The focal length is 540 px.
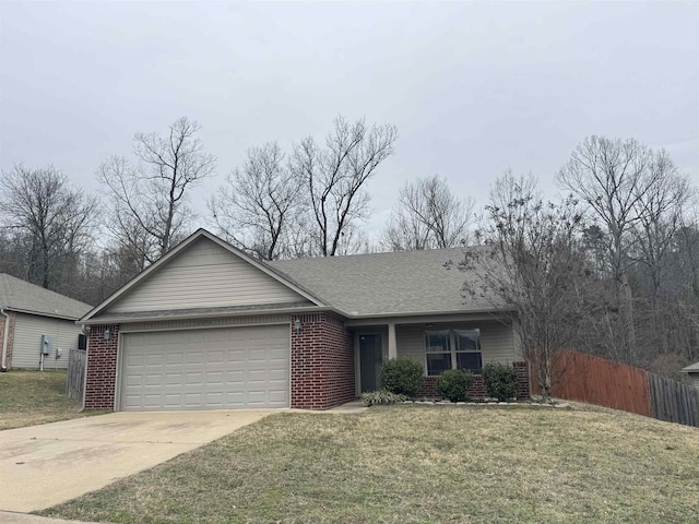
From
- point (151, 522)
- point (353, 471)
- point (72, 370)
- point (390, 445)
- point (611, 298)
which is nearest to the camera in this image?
point (151, 522)

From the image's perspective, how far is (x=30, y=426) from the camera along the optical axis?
11.6m

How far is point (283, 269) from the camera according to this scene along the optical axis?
20.1 meters

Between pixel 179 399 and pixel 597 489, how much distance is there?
1079 cm

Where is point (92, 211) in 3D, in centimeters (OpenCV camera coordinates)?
(-2003, -396, 4178)

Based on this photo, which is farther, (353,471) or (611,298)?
(611,298)

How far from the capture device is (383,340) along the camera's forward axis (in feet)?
55.2

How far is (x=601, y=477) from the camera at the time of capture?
6.70 meters

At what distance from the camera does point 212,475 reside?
22.1 feet

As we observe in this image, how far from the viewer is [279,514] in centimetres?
522

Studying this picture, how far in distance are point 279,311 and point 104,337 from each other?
5117 millimetres

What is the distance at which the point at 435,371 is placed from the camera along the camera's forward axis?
635 inches

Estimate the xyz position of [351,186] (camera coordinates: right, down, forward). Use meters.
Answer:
(0.11, -5.11, 36.12)

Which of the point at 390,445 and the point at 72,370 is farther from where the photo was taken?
the point at 72,370

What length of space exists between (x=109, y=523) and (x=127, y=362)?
10284mm

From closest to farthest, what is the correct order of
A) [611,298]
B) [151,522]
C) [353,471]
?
[151,522] < [353,471] < [611,298]

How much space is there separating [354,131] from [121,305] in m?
25.2

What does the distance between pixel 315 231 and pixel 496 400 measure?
23548mm

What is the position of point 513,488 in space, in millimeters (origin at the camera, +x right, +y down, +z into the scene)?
(1880, 2592, 6137)

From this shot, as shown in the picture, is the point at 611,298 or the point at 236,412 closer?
the point at 236,412

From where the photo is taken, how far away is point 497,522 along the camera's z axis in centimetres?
502

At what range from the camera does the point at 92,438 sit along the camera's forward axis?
981cm

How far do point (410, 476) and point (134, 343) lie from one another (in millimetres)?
10422
